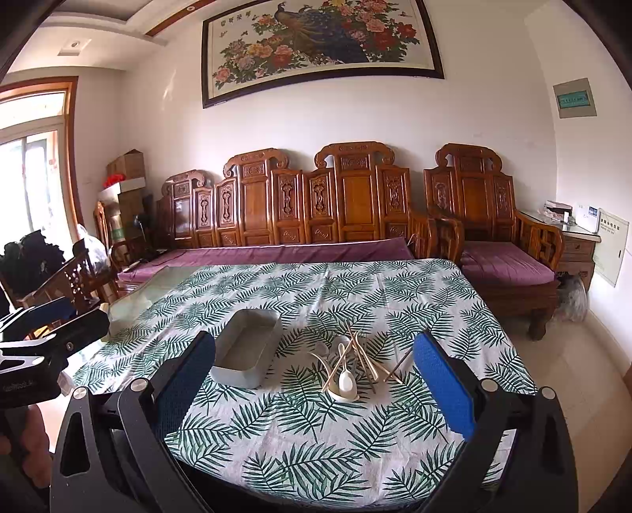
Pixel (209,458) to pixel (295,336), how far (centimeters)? 34.7
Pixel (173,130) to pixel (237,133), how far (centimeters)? 69.1
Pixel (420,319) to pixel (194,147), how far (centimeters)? 199.5
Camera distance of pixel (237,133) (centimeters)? 155.7
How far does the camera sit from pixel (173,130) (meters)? 1.619
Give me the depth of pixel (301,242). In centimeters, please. 162.1
